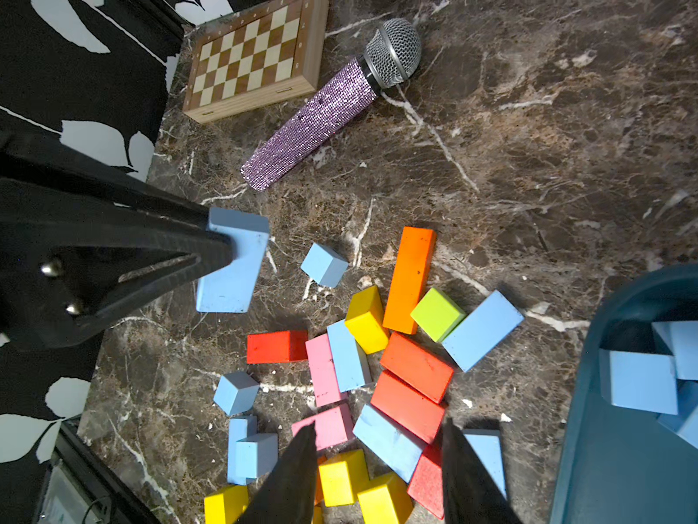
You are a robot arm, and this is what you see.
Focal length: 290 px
Measured sideways from the fingers, the position of the blue cube at (323,264) is 5.5 cm to the left.
In the eye-in-hand camera, the up/down gap between the gripper's aim and the purple glittery stick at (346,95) is 10.3 cm up.
Your fingertips get to the dark teal tray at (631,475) if you move the hand 16.2 cm to the right, 10.5 cm down and 5.1 cm forward.
Lining my fingers up with the purple glittery stick takes a sideways move of 3.4 cm to the left.
